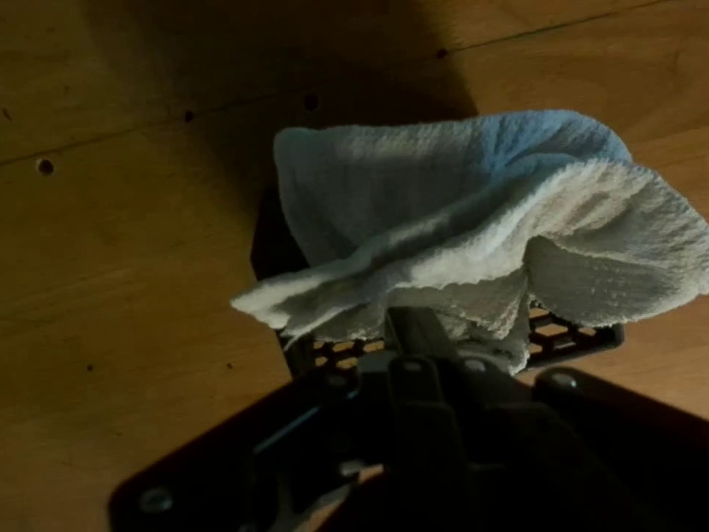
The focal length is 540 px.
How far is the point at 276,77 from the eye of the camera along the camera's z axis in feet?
0.980

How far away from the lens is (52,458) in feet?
1.239

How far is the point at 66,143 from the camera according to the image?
0.298 m

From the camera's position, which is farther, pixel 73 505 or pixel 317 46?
pixel 73 505

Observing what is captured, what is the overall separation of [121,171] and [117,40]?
0.234 ft

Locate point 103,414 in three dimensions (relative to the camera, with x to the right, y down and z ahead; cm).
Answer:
(-17.7, 10.4, 36.9)

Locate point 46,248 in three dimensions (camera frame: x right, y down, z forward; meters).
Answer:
(-0.189, -0.011, 0.320)

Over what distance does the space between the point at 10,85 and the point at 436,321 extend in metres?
0.270

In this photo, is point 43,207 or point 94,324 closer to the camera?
point 43,207

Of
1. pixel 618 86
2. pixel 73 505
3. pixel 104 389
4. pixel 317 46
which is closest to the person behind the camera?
pixel 317 46

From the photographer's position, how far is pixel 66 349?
0.346m

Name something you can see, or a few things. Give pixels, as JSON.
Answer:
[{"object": "white towel", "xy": [475, 229]}]

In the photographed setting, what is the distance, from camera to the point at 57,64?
0.926 ft

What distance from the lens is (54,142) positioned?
29.7cm

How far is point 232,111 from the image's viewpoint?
11.91 inches

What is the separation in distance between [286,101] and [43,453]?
11.92 inches

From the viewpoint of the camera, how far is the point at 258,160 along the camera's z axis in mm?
315

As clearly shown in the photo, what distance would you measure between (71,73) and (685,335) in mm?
424
